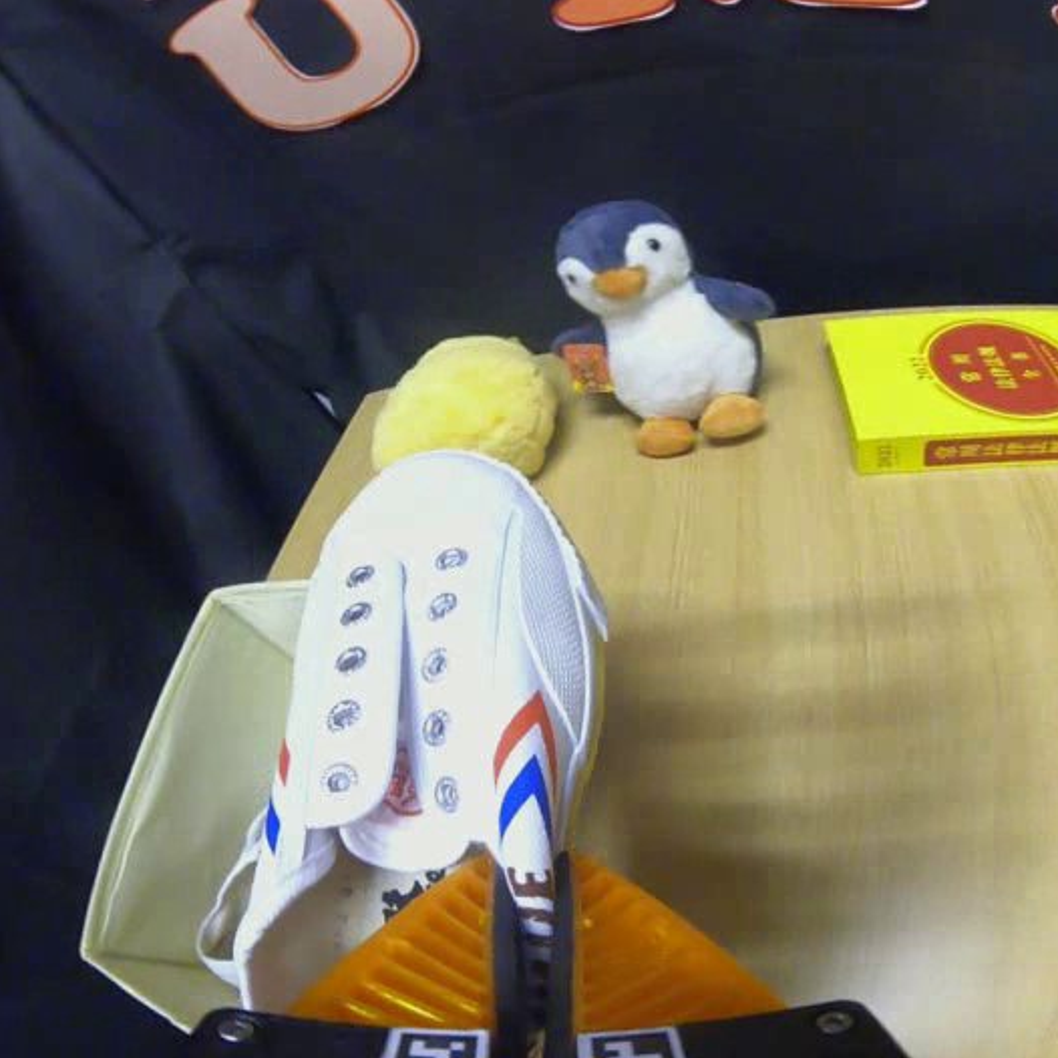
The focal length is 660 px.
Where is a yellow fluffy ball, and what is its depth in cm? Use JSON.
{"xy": [465, 401], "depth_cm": 50.4}
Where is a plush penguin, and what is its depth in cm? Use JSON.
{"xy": [662, 330], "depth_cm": 46.0}
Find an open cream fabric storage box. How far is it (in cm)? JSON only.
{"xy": [180, 783], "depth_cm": 31.1}
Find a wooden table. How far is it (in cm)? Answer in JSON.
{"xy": [994, 743], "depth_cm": 29.3}
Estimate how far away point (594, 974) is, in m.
0.093
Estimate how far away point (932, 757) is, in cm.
30.6
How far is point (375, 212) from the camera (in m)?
0.698
